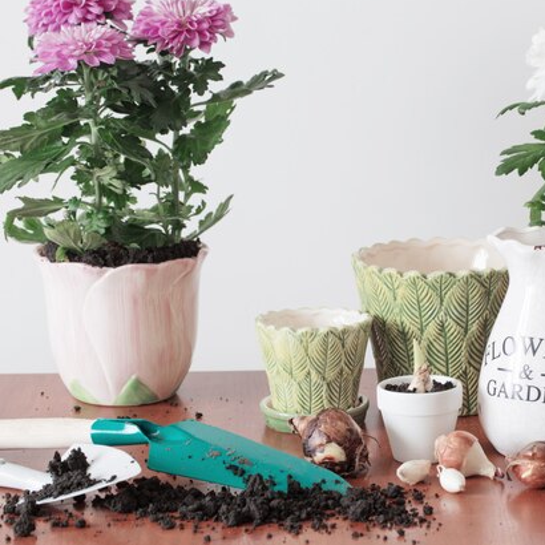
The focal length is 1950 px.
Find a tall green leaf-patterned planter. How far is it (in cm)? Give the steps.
Pixel: (432, 305)
Edge pixels: (392, 241), (476, 411)
Size in the image = √((476 − 392)² + (411 − 241)²) = 190 px
Physical size ≈ 17.6 cm
Depth = focal length × physical size ÷ size in the image = 1950 × 17.6 ÷ 190 = 180.6 cm
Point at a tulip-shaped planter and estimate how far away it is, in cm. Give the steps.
Pixel: (122, 327)
Edge pixels: (49, 332), (196, 323)
Size in the image = √((196 − 49)² + (332 − 323)²) = 147 px
Physical size ≈ 13.9 cm
Depth = focal length × physical size ÷ size in the image = 1950 × 13.9 ÷ 147 = 184.4 cm
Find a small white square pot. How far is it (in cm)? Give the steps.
Pixel: (418, 416)
Edge pixels: (388, 437), (461, 386)
Size in the image = √((461 − 388)² + (437 − 386)²) = 89 px
Physical size ≈ 7.8 cm
Depth = focal length × physical size ÷ size in the image = 1950 × 7.8 ÷ 89 = 170.9 cm
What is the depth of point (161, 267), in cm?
182.2
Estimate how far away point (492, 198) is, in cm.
244.1
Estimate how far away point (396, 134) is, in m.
2.42
